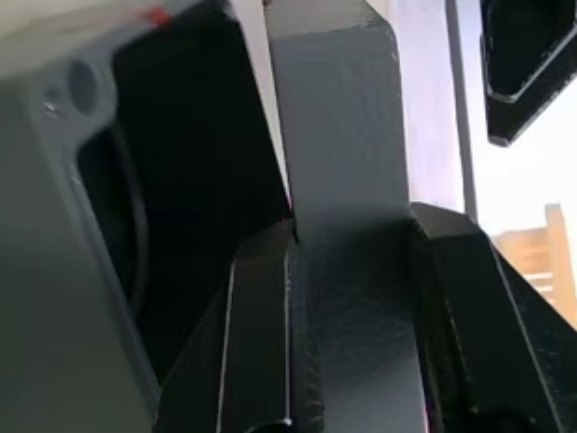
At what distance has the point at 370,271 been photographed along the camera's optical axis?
98mm

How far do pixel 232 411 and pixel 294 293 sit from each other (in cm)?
2.2

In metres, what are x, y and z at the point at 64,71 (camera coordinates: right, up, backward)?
(-0.029, 0.019, -0.094)

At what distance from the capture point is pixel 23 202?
98mm

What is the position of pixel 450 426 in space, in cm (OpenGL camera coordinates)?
(1.5, -1.9, -6.7)

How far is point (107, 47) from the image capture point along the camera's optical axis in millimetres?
102

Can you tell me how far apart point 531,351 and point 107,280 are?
0.058 meters

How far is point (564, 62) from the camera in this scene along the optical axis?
5.85 inches

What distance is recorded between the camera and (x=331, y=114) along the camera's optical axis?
0.301 feet

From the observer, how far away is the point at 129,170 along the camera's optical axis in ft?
0.551

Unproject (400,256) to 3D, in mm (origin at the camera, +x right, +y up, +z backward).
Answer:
(15, -5, -97)

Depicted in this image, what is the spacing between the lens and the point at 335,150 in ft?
0.306

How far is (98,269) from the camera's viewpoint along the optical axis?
0.101 metres

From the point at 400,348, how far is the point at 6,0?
109 millimetres

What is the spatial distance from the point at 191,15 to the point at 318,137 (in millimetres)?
73

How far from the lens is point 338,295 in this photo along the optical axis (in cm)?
9.9
